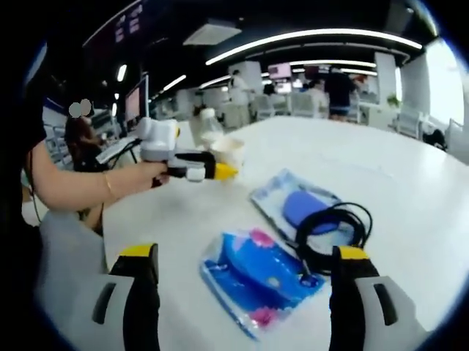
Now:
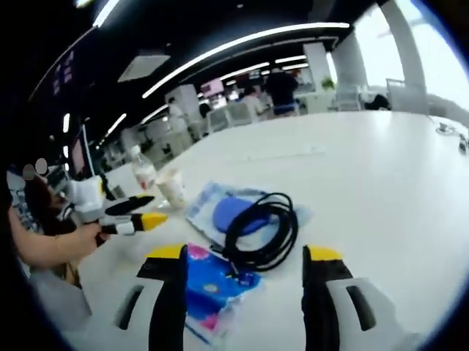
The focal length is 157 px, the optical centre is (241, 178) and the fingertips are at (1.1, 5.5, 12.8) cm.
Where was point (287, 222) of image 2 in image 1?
[359, 235]
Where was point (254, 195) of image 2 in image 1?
[326, 197]
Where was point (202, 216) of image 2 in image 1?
[271, 203]
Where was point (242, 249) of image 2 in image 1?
[313, 249]
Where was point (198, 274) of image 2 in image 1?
[262, 264]
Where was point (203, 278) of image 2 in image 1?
[268, 269]
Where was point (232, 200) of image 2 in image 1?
[305, 195]
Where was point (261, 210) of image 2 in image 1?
[335, 216]
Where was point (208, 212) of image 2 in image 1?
[279, 200]
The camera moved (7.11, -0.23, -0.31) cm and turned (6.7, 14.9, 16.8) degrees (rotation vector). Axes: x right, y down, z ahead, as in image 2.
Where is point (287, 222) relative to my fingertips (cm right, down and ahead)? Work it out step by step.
Match in image 1: (359, 235)
Lens distortion: too large to triangulate
Depth ~ 18.2 cm
Right of the camera ~ 5.6 cm
Down from the camera ~ 5.4 cm
Offset = (right, down, depth) - fingertips = (5.6, 5.4, 18.2) - (1.1, 5.5, 12.8) = (4.5, -0.1, 5.4) cm
Between the fingers? no
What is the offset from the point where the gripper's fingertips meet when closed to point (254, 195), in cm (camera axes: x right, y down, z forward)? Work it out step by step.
Match in image 1: (326, 197)
Lens distortion: too large to triangulate
Depth ~ 29.6 cm
Right of the camera = (x - centre x) * depth / focal length = (254 - 241) * 29.6 / 157 = 2.5 cm
Down from the camera = (y - centre y) * depth / focal length = (195 - 178) * 29.6 / 157 = 3.2 cm
Offset = (right, down, depth) - fingertips = (2.5, 3.2, 29.6) - (1.1, 5.5, 12.8) = (1.4, -2.3, 16.8) cm
Between the fingers? no
